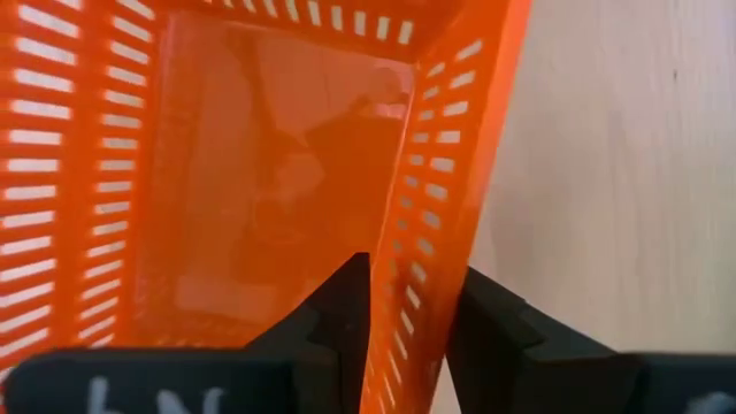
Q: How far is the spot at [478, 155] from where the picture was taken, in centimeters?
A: Estimated at 7.8 centimeters.
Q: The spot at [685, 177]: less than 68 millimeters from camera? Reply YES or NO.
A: NO
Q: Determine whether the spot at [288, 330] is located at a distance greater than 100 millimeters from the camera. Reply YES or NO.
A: NO
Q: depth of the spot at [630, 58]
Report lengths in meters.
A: The spot at [630, 58] sits about 0.122 meters away.
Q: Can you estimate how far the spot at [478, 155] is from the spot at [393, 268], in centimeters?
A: Best guess: 5.3 centimeters.
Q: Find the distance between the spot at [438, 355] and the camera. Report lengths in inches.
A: It's roughly 3.3 inches from the lens.
